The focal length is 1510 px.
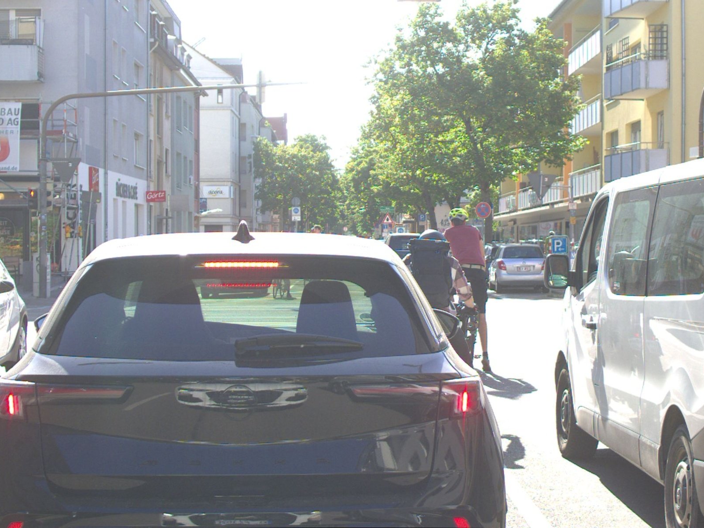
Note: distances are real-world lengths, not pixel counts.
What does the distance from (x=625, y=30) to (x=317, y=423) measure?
5501 centimetres

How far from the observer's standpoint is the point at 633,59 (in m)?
55.9

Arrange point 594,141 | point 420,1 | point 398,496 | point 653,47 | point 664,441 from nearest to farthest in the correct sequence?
point 398,496, point 664,441, point 420,1, point 653,47, point 594,141

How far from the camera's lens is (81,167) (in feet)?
131

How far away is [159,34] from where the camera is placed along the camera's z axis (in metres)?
62.8

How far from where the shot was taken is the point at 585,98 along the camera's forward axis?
57237 mm

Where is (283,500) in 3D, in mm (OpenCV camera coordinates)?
(-207, 711, 4568)

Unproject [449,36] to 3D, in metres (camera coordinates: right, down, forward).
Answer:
(3.60, -8.29, 55.40)

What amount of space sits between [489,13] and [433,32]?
8.50 ft

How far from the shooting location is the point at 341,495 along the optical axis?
15.2 ft

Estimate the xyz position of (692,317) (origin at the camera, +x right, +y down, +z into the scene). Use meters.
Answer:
(1.60, 0.25, 7.09)

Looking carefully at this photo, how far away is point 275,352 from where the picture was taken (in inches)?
184

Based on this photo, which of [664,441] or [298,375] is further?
[664,441]

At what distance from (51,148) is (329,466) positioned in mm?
42285

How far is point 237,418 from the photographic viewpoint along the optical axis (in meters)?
4.56

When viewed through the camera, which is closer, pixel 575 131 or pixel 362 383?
pixel 362 383

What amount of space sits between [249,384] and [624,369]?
14.8ft

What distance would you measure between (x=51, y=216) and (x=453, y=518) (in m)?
40.6

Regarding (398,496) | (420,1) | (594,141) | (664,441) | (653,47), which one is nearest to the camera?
(398,496)

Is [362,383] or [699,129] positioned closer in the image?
[362,383]

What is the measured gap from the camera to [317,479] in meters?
4.60

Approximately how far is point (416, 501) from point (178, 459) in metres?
0.77

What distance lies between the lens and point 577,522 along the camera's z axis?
8.26 meters
